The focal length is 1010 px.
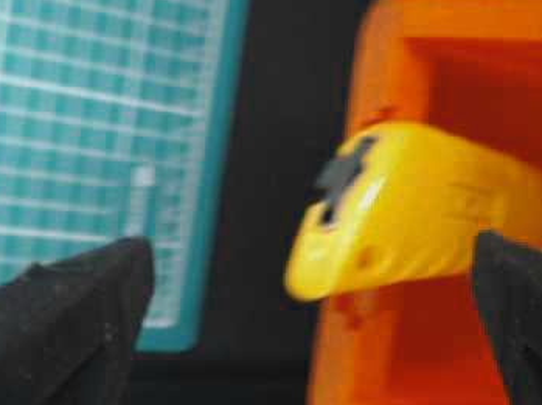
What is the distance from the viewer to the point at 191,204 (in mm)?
369

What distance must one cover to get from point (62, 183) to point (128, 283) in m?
0.207

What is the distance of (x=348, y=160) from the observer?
213mm

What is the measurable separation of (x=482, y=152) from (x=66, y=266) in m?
0.128

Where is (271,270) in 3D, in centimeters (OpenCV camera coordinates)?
(0.0, 2.6, 39.1)

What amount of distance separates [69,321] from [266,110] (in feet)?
0.884

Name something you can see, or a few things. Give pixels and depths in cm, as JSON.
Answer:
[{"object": "cutter", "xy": [421, 213], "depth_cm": 21.7}]

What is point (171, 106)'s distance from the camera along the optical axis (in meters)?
0.361

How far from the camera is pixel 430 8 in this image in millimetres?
228

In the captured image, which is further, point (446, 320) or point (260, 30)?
point (260, 30)

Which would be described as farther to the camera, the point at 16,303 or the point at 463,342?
the point at 463,342

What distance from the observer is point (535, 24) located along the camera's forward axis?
217 millimetres

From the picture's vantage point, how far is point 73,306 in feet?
0.388

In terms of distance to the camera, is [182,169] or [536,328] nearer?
[536,328]

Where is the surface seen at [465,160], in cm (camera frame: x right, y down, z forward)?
(4.4, -0.9, 22.7)

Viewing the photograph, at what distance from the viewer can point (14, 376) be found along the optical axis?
0.335ft

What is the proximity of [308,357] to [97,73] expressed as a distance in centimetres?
14.3

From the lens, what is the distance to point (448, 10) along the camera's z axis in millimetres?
226
